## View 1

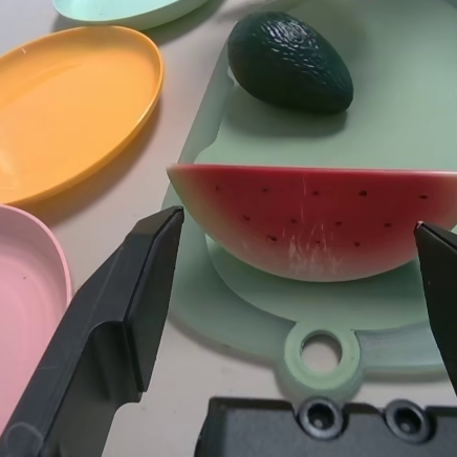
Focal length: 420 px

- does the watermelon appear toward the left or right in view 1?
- Right.
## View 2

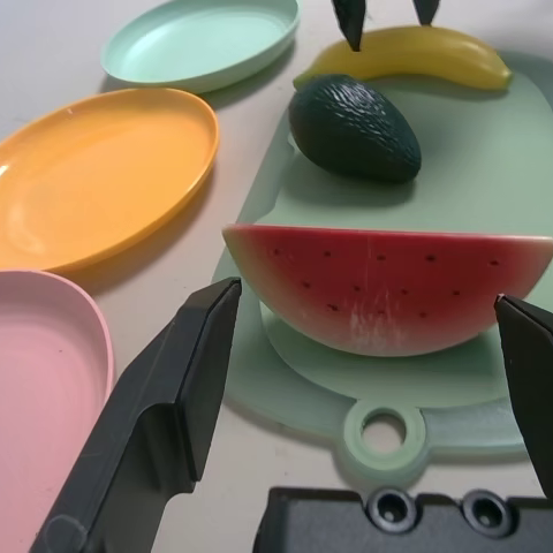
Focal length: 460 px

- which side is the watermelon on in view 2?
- Right.
